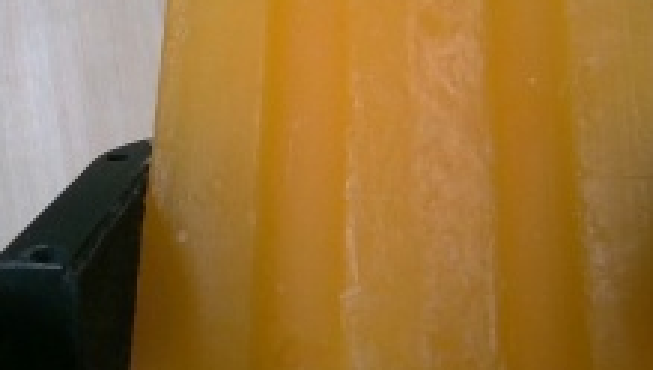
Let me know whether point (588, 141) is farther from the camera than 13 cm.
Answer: No.
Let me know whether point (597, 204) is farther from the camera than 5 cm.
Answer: Yes.
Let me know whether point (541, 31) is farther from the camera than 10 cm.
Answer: No.
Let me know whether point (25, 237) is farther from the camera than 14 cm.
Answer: No.
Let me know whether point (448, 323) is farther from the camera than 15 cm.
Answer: No.
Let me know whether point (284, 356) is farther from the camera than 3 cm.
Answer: Yes.
